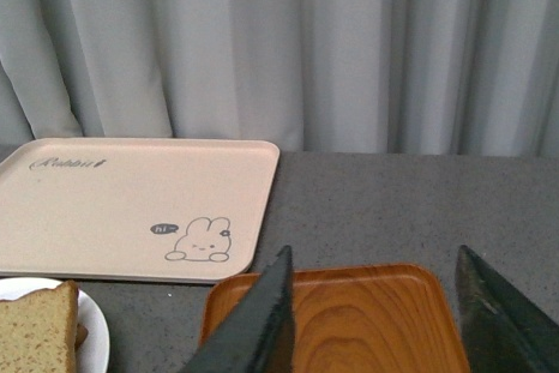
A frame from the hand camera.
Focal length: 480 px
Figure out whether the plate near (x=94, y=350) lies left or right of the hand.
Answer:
left
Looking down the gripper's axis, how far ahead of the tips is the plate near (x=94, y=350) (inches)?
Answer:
about 6.8 in
